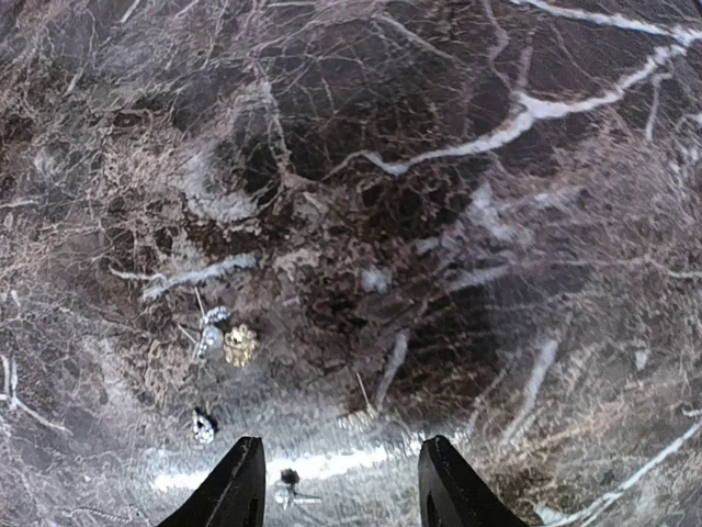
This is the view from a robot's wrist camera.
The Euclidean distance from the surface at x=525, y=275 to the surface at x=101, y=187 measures 0.158 m.
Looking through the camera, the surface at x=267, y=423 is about 0.125 m away.
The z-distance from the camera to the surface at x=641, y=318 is 0.110 m.
